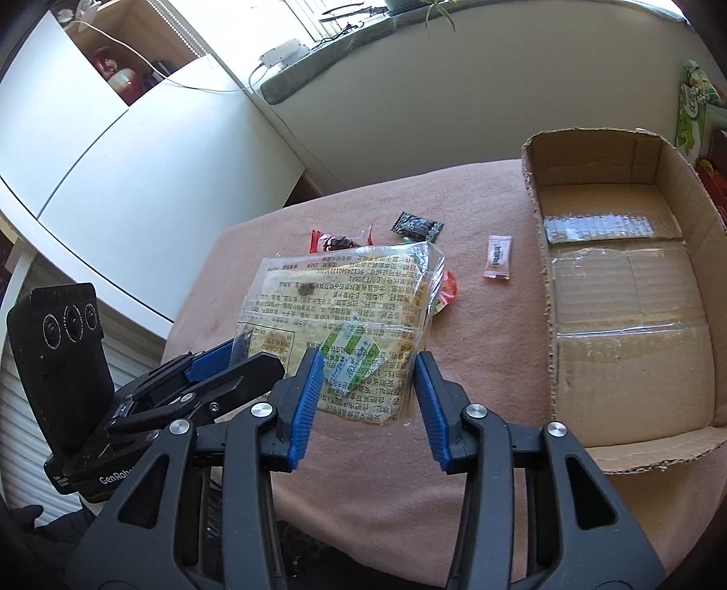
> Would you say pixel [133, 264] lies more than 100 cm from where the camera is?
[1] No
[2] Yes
[1] No
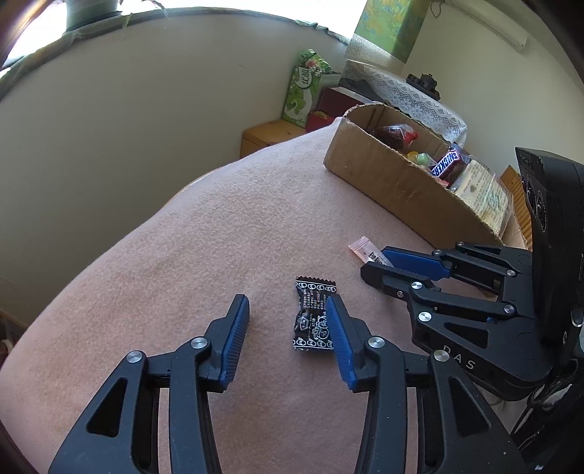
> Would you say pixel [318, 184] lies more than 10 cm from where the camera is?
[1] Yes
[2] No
[1] Yes
